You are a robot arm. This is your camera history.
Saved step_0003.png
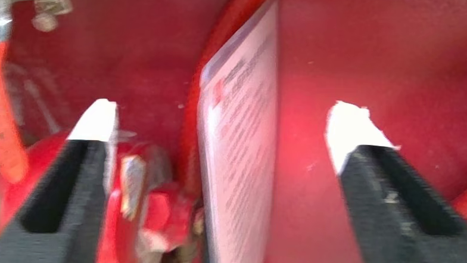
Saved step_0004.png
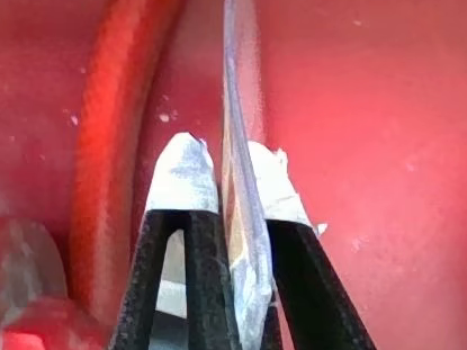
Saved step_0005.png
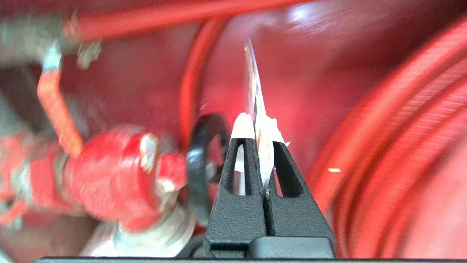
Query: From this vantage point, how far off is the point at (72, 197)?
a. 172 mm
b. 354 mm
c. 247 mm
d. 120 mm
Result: c. 247 mm
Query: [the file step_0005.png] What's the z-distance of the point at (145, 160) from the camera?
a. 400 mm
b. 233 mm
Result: b. 233 mm
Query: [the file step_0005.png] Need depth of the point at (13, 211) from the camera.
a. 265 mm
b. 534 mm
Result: a. 265 mm
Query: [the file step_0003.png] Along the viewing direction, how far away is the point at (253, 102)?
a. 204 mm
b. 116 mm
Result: a. 204 mm
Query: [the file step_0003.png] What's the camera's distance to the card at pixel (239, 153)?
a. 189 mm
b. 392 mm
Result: a. 189 mm
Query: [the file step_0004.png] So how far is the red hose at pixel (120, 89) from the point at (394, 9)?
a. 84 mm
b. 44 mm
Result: a. 84 mm
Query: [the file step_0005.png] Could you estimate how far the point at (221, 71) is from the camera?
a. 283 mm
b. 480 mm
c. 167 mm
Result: a. 283 mm
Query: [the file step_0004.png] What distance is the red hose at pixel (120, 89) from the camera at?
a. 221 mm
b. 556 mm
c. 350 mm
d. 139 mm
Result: a. 221 mm
